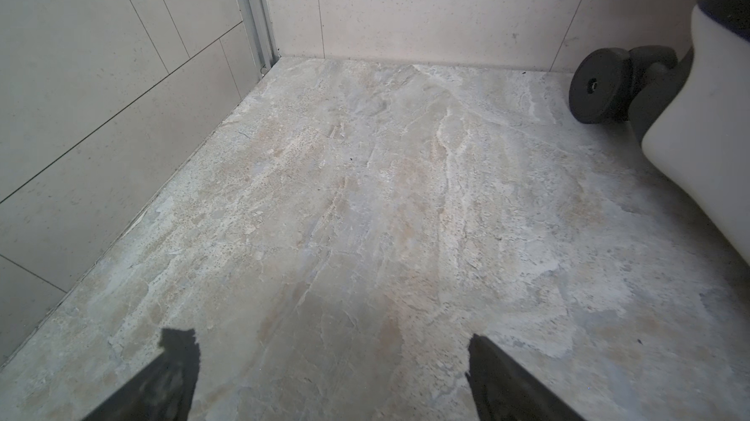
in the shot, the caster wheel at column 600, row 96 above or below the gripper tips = above
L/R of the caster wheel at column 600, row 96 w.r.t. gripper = right
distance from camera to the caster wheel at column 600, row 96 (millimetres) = 242
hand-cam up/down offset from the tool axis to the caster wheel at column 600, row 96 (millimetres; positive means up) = 44
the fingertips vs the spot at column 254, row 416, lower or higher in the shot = higher
